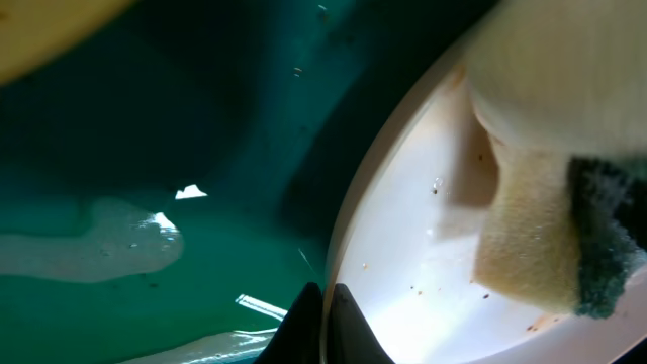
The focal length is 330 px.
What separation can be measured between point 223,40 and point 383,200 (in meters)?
0.061

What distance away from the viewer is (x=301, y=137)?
0.291ft

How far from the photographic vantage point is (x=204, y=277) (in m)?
0.106

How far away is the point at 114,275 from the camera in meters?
0.096

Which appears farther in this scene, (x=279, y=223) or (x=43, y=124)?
(x=279, y=223)

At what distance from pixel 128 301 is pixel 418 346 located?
10.8cm

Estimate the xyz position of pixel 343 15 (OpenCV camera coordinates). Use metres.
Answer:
(0.004, -0.039, 0.076)

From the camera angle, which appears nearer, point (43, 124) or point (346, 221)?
point (43, 124)

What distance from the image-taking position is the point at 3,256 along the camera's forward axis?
84 millimetres

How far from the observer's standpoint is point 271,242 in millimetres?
106

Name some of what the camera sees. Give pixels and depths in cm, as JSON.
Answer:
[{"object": "tray floor", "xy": [112, 243], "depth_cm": 9.1}]

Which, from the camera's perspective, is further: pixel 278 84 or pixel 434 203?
pixel 434 203

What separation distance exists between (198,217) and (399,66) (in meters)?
0.069

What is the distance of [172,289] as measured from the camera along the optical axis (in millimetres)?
105

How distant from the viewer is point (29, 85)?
2.62 inches

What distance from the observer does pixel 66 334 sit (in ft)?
0.337

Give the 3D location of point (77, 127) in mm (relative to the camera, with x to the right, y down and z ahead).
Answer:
(-56, -12, 73)

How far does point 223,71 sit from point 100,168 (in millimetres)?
39
